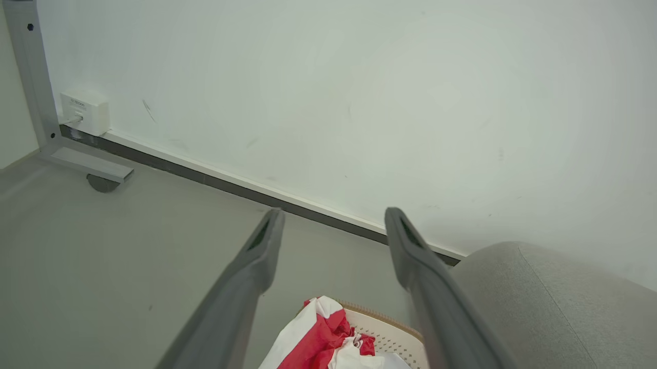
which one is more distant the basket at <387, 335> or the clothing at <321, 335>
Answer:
I'd go with the basket.
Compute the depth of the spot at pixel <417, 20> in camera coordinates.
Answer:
About 20.0 inches from the camera.
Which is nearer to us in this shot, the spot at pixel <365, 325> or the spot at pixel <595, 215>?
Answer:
That's the spot at pixel <365, 325>.
